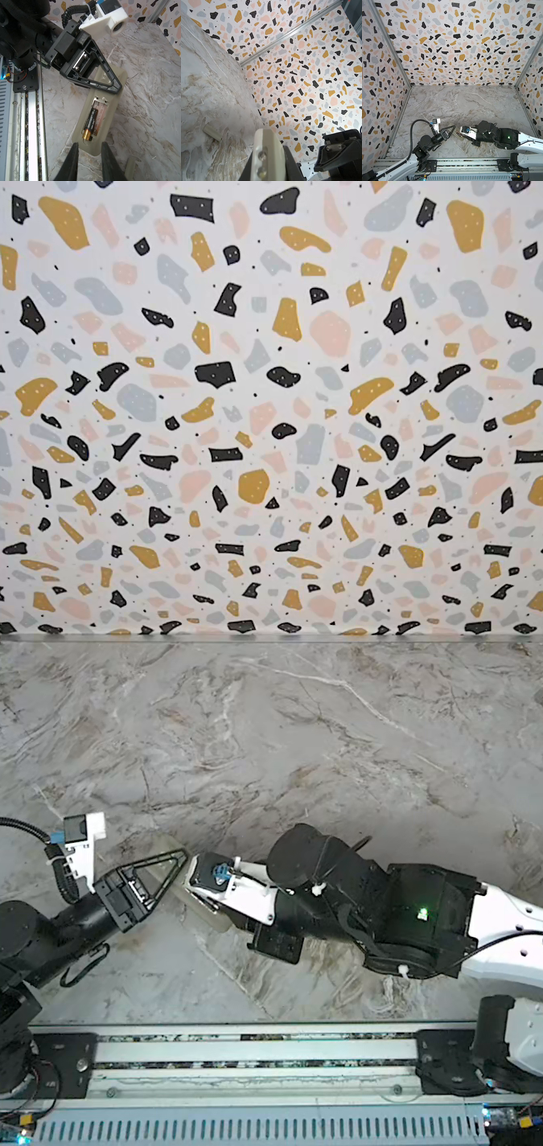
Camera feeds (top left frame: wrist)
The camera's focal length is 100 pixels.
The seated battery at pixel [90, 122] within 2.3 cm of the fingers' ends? No.
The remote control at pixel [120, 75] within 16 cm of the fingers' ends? Yes.
